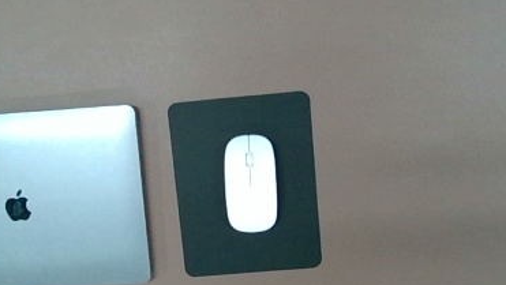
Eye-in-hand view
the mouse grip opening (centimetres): 5.9
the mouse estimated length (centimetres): 11.5
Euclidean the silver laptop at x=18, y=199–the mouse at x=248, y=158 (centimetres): 27.6
